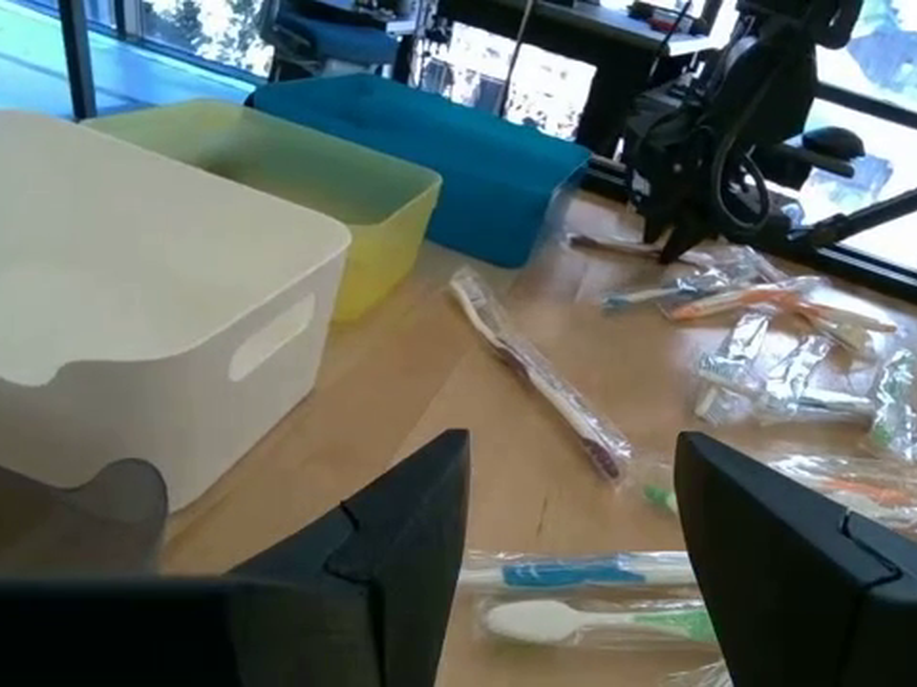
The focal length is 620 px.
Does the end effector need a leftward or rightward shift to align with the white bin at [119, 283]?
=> left
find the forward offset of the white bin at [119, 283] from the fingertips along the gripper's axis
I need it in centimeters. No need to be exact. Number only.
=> 23
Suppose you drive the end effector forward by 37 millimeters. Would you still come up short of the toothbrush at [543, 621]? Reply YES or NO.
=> YES
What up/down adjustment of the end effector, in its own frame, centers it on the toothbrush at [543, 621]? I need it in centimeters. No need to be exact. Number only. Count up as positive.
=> -11
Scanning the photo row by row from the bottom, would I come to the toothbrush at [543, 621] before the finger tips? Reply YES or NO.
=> YES
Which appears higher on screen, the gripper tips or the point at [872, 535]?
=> the gripper tips
